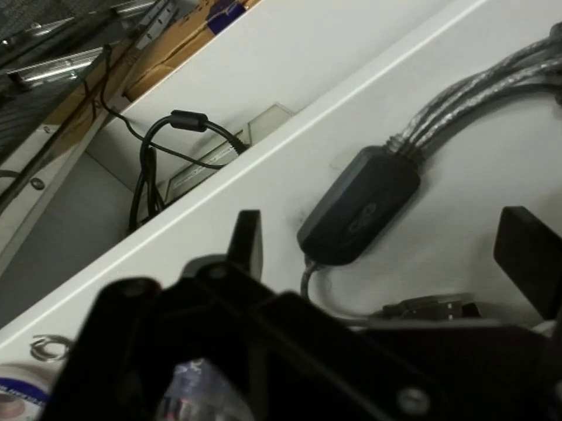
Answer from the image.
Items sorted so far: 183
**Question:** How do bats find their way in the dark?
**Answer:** Many bats make high-pitched calls and listen for the echoes.

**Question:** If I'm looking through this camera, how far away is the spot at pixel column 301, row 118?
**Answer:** About 17.7cm

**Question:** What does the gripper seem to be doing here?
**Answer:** It seems to be reaching over a white surface towards a dark adapter with cables.

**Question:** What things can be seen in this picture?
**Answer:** Black gripper, cables, dark adapter box, white surface, cardboard, metal rings

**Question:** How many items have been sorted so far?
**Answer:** 183 items

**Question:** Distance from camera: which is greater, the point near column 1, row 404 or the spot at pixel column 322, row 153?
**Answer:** The point near column 1, row 404

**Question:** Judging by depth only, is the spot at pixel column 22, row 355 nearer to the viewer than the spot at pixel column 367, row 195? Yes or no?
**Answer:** No

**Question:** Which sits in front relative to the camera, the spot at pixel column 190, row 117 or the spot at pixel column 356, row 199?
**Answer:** The spot at pixel column 356, row 199

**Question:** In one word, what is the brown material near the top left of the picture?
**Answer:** Cardboard

